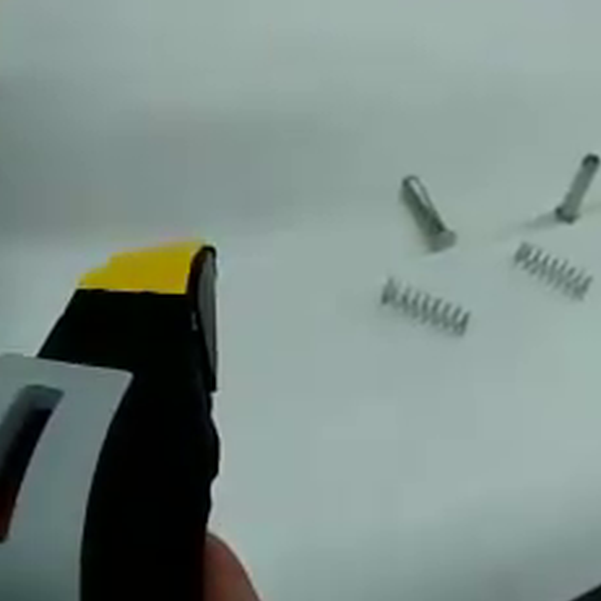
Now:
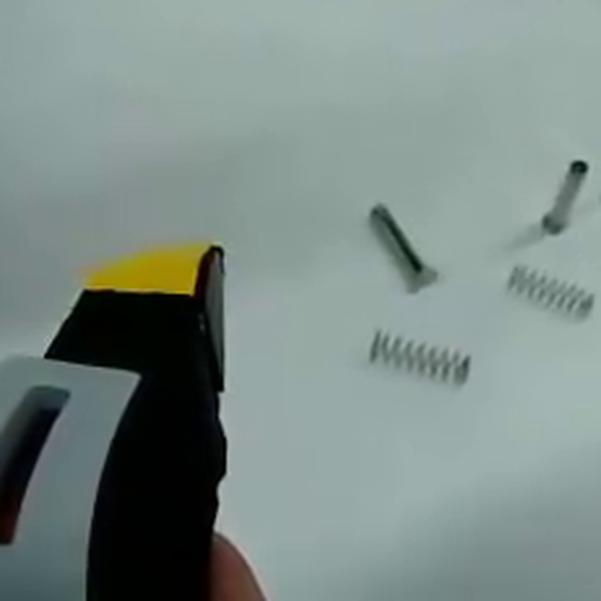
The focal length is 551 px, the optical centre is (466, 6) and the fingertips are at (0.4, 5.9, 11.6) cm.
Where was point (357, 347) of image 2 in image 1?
[370, 291]
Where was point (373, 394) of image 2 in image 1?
[379, 336]
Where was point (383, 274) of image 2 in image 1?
[404, 233]
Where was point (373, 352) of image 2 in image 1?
[384, 297]
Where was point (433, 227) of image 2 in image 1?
[458, 201]
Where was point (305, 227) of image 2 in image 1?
[341, 187]
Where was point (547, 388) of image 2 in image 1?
[538, 353]
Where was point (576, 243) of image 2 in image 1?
[585, 233]
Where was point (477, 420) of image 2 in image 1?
[476, 375]
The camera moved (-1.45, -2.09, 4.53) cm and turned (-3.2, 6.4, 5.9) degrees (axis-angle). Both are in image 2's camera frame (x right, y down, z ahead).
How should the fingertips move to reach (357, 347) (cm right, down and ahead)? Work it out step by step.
In image 1: (370, 291)
Lens distortion: too large to triangulate
Depth by eye ≈ 24.6 cm
Right of the camera ≈ -5.7 cm
Down from the camera ≈ 17.9 cm
From the fingertips = (right, down, depth) - fingertips = (-5.7, 17.9, 24.6) - (0.4, 5.9, 11.6) = (-6.1, 12.0, 13.0) cm
Between the fingers? no
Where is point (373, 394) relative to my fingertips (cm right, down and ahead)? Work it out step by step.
In image 1: (379, 336)
Lens distortion: too large to triangulate
Depth by eye ≈ 22.3 cm
Right of the camera ≈ -4.7 cm
Down from the camera ≈ 19.4 cm
From the fingertips = (right, down, depth) - fingertips = (-4.7, 19.4, 22.3) - (0.4, 5.9, 11.6) = (-5.1, 13.5, 10.7) cm
Between the fingers? no
